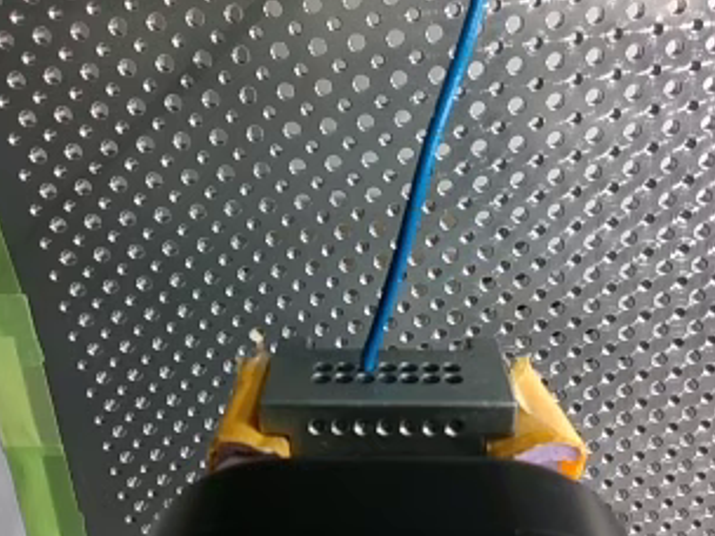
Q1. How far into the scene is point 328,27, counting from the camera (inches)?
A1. 14.3

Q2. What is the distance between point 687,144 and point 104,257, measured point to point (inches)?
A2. 13.0

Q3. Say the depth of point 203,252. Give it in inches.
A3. 16.2

